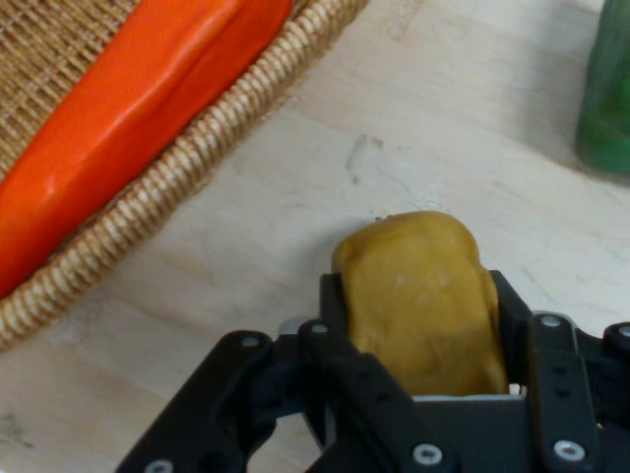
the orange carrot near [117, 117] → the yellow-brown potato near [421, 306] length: 11.8 cm
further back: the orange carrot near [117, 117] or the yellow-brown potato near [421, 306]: the orange carrot
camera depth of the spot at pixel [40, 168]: 19.8 cm
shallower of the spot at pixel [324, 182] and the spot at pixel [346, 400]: the spot at pixel [346, 400]
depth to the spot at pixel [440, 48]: 25.7 cm
